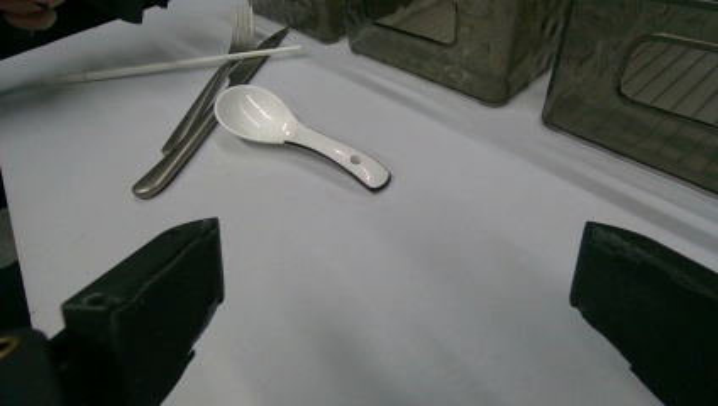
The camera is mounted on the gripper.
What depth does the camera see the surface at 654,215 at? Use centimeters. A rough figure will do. Roughly 16 cm.
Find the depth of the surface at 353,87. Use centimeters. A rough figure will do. Close to 27 cm.
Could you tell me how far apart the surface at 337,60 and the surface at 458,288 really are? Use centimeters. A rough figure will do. About 22 cm apart.
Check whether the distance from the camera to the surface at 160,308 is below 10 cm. yes
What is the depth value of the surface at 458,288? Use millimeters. Close to 153 mm.
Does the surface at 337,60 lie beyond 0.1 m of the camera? yes
